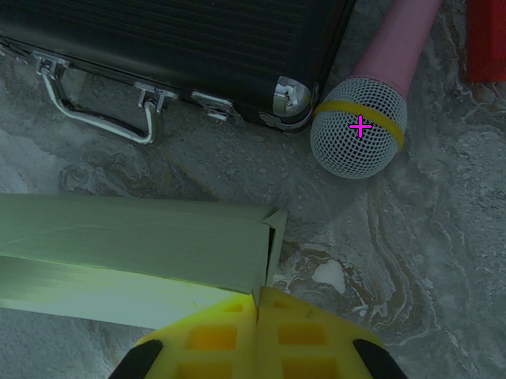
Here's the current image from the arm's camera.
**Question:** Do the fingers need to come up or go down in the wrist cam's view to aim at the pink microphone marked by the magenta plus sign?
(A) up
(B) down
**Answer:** (A) up

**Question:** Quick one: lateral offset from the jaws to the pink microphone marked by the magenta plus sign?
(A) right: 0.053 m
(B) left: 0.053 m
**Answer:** (A) right: 0.053 m

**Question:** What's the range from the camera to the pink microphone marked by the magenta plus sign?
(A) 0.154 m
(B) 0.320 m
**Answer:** (A) 0.154 m

